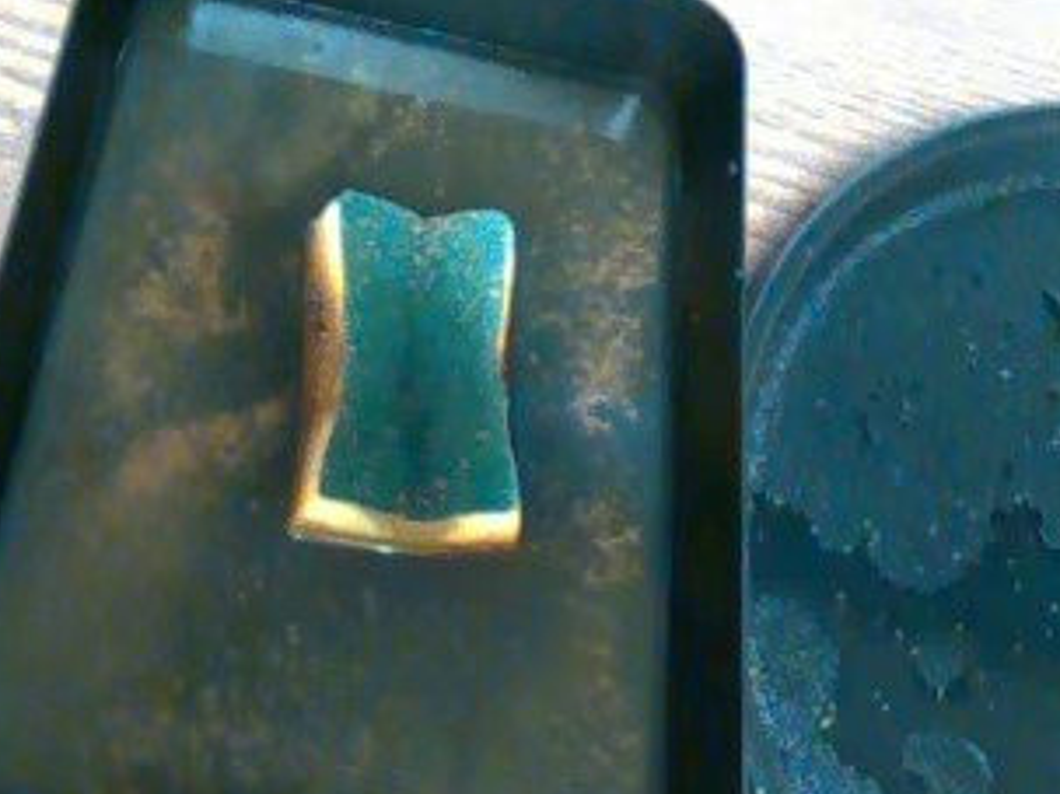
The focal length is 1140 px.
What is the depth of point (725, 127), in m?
0.33
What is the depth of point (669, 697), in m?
0.29
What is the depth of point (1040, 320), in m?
0.36
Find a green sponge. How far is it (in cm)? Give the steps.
Location: (407, 487)
Edges: (307, 368), (503, 379)
Apparent size = √((503 - 307)² + (379 - 368)²) = 196 px
Physical size ≈ 5.0 cm
Distance = focal length × physical size / apparent size = 1140 × 5.0 / 196 = 29.1 cm
